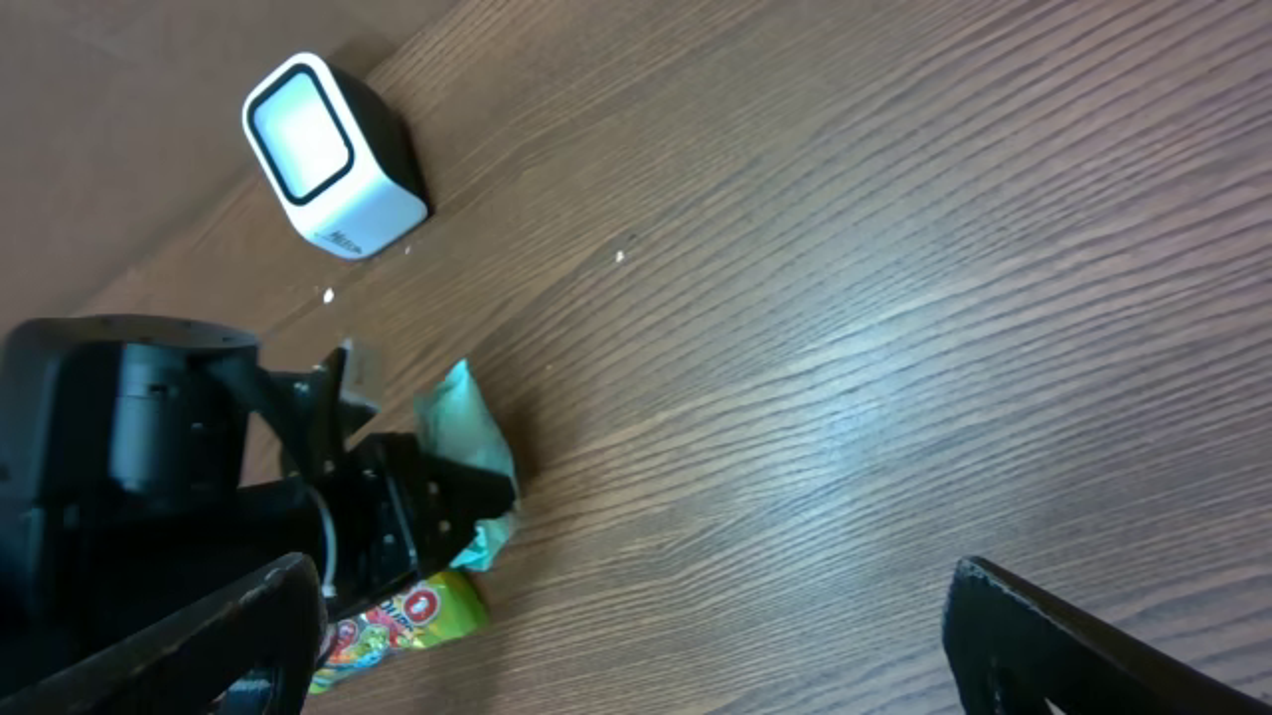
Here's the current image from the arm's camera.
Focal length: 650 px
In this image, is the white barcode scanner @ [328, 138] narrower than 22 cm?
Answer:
yes
